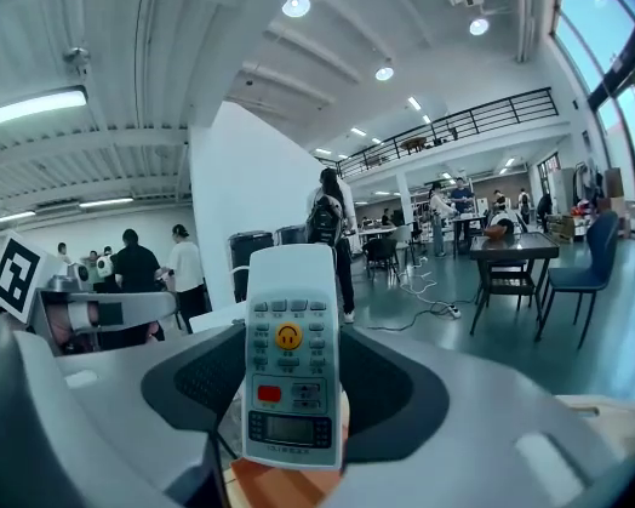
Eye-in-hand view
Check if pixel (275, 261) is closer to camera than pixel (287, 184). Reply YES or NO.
YES.
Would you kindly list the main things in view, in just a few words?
Remote control, gripper, people, tables, chairs, railing, windows
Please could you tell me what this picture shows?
A white remote control with a yellow smiley face on it is seen up close between the jaws of a gripper, with people, tables and chairs in a large, bright workspace behind it.
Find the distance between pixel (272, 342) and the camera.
0.09 metres.
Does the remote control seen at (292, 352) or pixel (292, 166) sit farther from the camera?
Pixel (292, 166).
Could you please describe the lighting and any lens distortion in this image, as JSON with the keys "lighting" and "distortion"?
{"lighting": "bright indoor lighting from ceiling lamps and large windows", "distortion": "strong wide-angle curving"}
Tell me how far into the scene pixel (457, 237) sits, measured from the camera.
3.41 metres.
